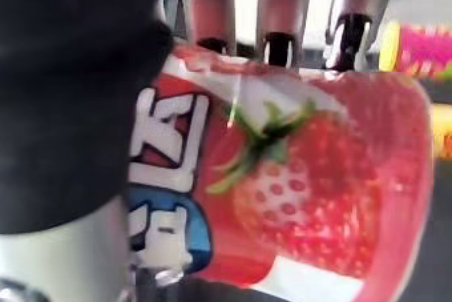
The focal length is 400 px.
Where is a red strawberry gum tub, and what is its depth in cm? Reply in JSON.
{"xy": [281, 181], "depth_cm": 9.5}
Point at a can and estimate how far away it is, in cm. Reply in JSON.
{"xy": [440, 53], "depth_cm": 52.1}
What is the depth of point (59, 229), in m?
0.065
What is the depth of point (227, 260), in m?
0.097
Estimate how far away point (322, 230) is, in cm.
9.4
